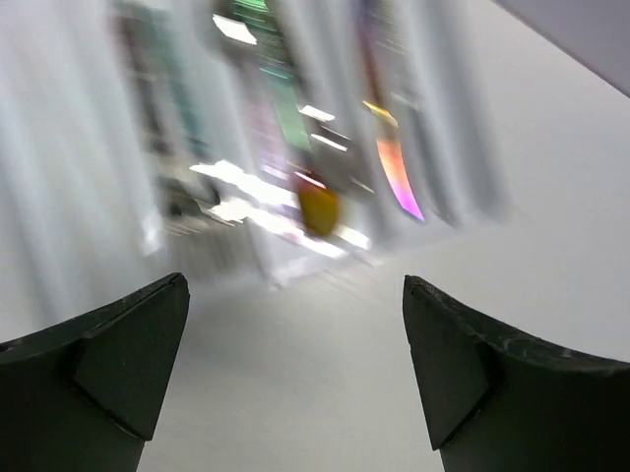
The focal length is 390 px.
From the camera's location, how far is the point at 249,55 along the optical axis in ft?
0.998

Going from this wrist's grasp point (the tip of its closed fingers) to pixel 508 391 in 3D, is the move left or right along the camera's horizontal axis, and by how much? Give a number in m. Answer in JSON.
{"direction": "right", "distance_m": 0.042}

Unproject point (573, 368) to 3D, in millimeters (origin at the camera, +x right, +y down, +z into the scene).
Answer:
(42, 20, 60)

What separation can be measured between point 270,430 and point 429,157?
0.269 m

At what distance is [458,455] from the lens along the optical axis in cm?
9.4

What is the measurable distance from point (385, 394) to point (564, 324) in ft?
0.638

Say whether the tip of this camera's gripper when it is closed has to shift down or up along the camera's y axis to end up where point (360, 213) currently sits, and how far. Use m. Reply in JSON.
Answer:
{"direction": "up", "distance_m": 0.038}

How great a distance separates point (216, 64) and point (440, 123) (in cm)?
19.6

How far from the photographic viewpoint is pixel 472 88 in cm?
34.6

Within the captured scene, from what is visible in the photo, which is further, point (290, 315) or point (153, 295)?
point (290, 315)

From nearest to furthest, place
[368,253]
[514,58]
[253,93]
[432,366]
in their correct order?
[432,366] < [253,93] < [368,253] < [514,58]

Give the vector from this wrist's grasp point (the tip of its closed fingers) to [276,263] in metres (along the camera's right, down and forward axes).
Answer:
(-0.020, 0.002, 0.164)

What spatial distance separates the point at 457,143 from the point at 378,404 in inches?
9.53

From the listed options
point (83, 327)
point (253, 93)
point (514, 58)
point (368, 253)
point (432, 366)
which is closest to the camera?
point (83, 327)

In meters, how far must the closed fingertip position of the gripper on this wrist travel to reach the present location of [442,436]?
0.072

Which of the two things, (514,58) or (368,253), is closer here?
(368,253)

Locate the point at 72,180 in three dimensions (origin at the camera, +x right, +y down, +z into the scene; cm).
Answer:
(-17.6, -4.4, 28.6)

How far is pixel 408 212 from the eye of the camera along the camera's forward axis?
335mm

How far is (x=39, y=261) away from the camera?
28.3cm

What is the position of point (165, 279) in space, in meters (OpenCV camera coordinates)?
(-0.049, 0.014, 0.135)

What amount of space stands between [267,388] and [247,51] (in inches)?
10.75

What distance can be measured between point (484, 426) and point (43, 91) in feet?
1.117

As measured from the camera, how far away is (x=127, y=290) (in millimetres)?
294

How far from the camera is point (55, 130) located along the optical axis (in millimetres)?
283

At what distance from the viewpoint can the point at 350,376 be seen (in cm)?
33.2

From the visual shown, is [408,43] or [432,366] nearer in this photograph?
[432,366]

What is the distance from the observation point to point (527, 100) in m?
0.363
